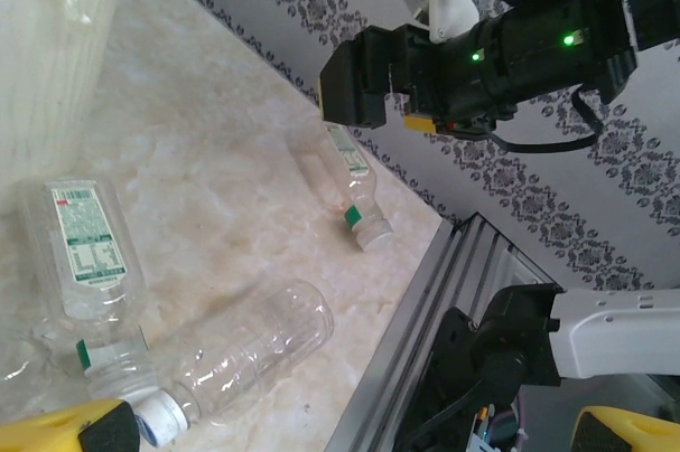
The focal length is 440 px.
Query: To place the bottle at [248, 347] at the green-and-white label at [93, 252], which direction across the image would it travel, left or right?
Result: left
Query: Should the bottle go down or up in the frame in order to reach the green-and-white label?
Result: up
